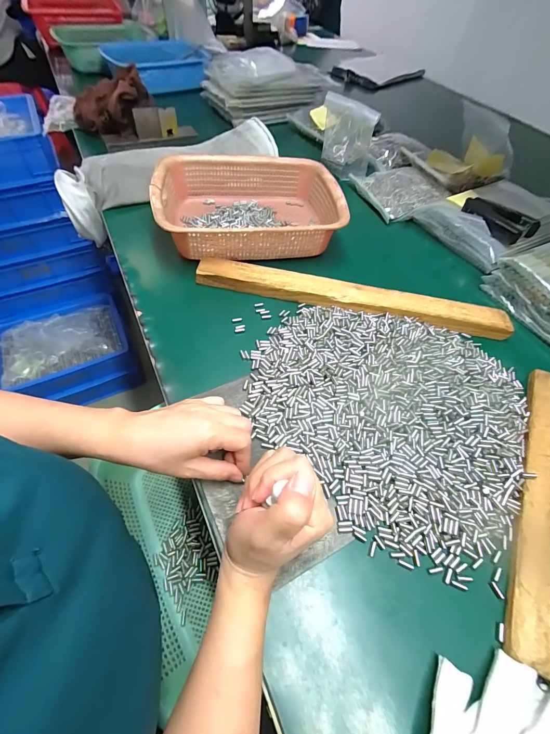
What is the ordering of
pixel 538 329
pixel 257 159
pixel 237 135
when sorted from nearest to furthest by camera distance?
pixel 538 329 < pixel 257 159 < pixel 237 135

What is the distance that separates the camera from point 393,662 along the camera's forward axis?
0.808 feet

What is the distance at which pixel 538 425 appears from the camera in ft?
1.187

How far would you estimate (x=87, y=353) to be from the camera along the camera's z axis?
3.437 ft

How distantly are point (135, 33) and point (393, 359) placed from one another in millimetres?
1419

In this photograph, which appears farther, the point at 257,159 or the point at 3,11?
the point at 3,11

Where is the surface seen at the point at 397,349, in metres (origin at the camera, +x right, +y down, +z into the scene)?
(0.158, -0.023, 0.412)

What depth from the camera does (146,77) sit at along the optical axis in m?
0.864

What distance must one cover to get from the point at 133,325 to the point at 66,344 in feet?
0.989

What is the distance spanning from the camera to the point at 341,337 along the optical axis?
1.400ft

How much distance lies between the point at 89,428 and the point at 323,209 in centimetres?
49.5

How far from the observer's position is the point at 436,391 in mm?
375

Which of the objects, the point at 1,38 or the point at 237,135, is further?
the point at 1,38

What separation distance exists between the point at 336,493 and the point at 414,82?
1.365 meters

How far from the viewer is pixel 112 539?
21.7cm

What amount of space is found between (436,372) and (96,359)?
1.019 m

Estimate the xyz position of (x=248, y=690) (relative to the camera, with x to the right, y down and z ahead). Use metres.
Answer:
(-0.017, 0.204, 0.202)

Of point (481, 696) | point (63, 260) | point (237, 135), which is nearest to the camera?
point (481, 696)

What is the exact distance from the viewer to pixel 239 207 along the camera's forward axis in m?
0.576

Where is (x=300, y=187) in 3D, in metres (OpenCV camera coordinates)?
(0.047, -0.338, 0.600)

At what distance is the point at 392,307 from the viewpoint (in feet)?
1.475

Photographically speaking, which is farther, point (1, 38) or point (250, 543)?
point (1, 38)

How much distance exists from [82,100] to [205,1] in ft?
3.537
